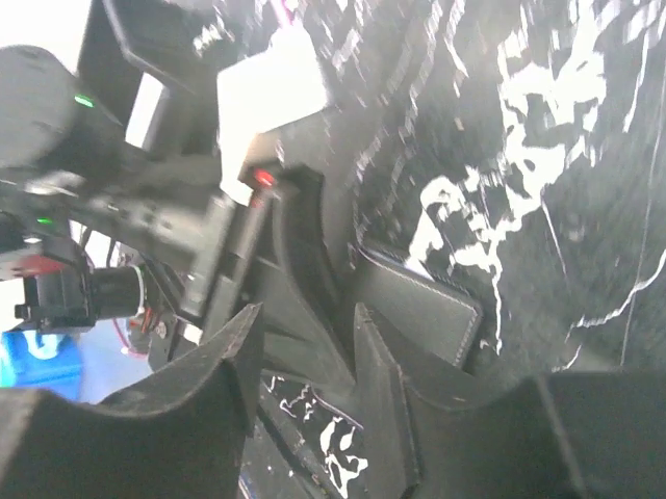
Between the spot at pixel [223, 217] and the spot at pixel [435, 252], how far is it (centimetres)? About 11.2 centimetres.
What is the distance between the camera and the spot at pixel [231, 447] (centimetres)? About 9.0 centimetres.
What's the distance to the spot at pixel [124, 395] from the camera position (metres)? About 0.069 metres.
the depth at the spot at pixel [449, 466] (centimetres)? About 5.5 centimetres.
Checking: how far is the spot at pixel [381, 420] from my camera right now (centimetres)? About 9.6 centimetres.
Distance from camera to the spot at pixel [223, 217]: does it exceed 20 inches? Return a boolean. False
